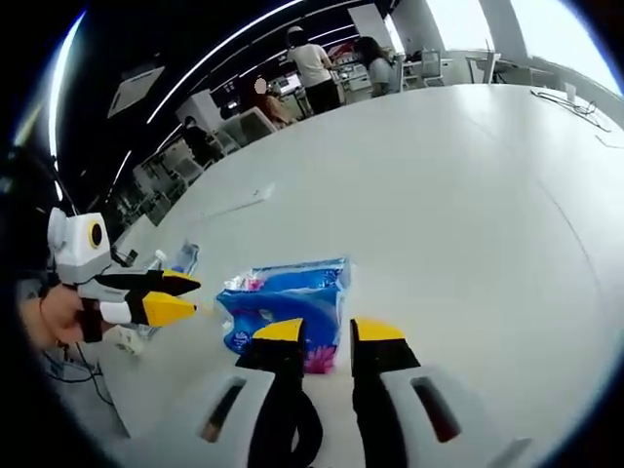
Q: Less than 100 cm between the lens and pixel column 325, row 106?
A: no
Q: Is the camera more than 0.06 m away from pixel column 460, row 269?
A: yes
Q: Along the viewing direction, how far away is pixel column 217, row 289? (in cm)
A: 25.4 cm
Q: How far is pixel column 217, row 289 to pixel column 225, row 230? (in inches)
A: 5.7 in
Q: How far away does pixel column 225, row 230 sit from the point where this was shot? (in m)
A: 0.366 m
